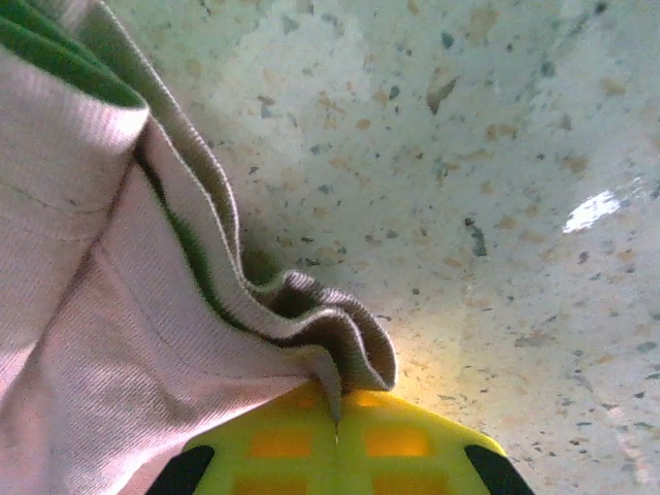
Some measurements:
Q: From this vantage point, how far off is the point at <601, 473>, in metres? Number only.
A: 0.092
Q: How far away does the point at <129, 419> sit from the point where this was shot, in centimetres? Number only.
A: 9.3
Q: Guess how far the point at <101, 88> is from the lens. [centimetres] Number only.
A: 6.1
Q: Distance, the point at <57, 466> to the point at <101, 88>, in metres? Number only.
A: 0.104
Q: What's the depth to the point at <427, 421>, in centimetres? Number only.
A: 7.1
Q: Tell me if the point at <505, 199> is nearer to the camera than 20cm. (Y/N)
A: Y
